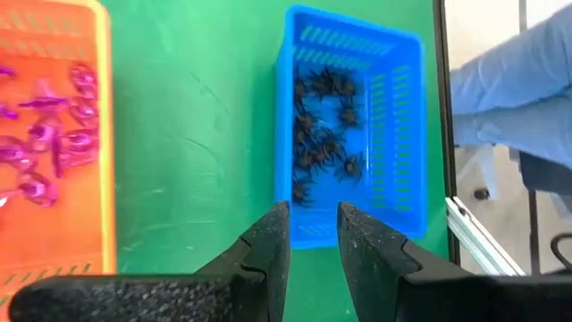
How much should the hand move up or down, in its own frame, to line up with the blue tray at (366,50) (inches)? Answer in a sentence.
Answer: For the arm to point straight at the blue tray at (366,50), its up/down shift in the end effector's frame is 2.4 in up.
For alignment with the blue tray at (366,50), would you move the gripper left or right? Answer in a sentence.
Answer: For alignment with the blue tray at (366,50), the direction of travel is right.
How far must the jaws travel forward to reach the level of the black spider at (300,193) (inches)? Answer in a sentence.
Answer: The along-axis distance from the fingertips to the black spider at (300,193) works out to 4.6 in.
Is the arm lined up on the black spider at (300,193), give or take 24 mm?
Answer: No
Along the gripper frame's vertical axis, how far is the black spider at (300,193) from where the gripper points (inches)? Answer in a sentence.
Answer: In the gripper's own frame, the vertical correction needed to align with the black spider at (300,193) is 1.9 in down.
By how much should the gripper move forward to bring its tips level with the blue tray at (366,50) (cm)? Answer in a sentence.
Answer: The approach-axis offset between the TCP and the blue tray at (366,50) is 14.8 cm.
